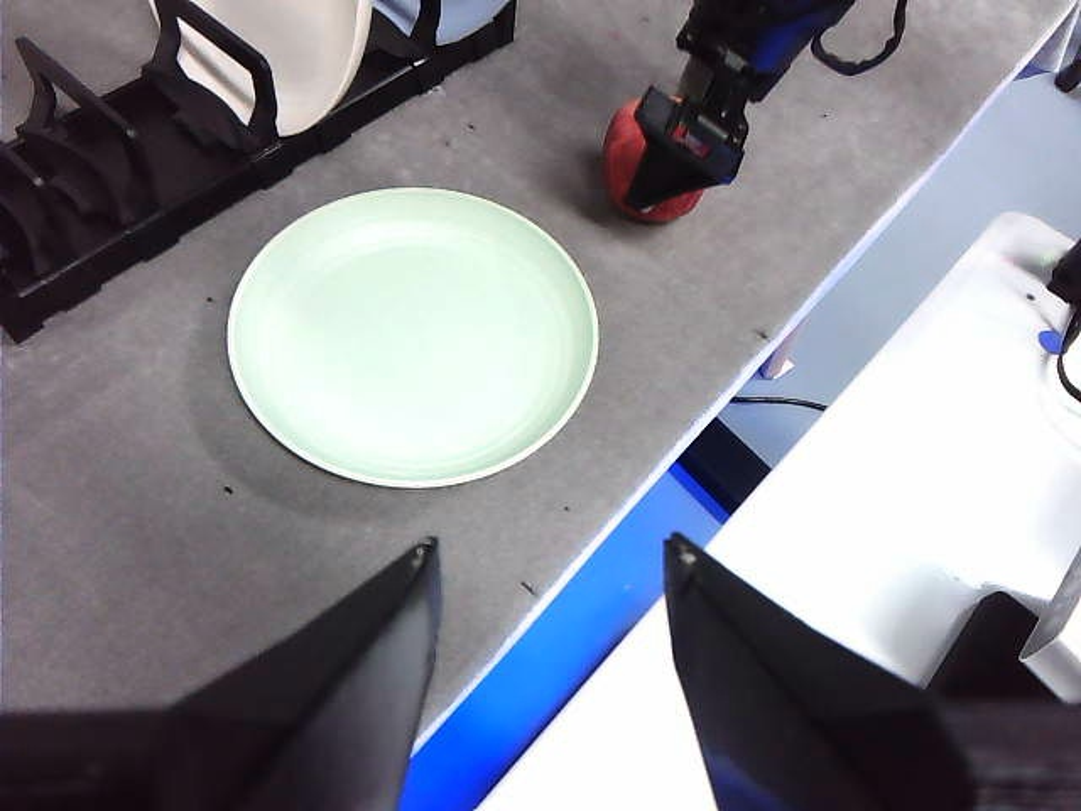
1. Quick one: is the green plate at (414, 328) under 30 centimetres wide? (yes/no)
yes
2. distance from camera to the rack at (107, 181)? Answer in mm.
roughly 441 millimetres
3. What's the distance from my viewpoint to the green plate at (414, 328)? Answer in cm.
roughly 44 centimetres
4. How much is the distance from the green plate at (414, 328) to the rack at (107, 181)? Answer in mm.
roughly 194 millimetres
